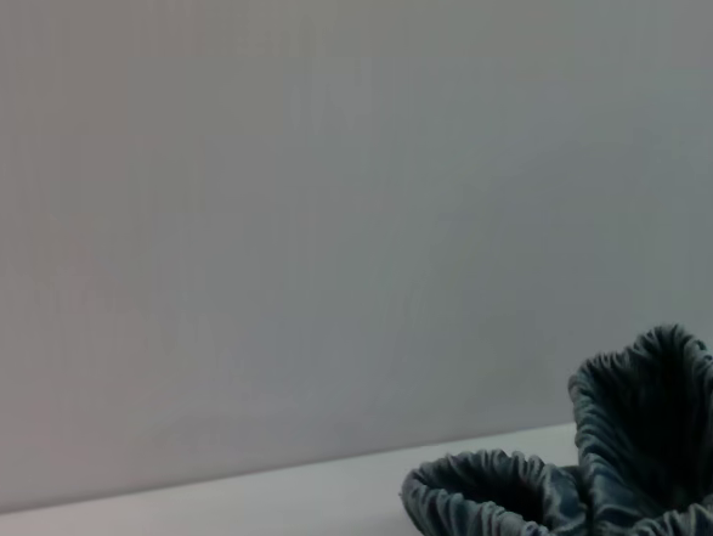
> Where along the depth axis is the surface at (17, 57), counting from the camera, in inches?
9.8in
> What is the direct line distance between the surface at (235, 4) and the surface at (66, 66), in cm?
6.1cm
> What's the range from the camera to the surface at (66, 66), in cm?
25.4cm
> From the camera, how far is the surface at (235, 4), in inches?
9.9in
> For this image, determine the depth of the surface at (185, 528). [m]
0.315m
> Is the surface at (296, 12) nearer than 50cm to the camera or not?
yes
